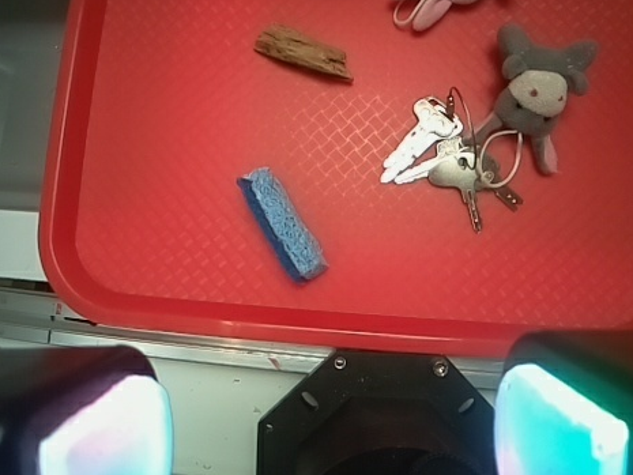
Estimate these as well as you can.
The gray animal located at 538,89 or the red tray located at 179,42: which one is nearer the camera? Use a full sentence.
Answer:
When the gray animal located at 538,89 and the red tray located at 179,42 are compared by distance to the camera, the closer is the gray animal.
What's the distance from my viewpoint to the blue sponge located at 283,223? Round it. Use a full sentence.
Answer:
Relative to the camera, the blue sponge located at 283,223 sits at a depth of 26 cm.
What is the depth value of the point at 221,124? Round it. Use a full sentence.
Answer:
The distance from the camera to the point at 221,124 comes out to 29 cm.
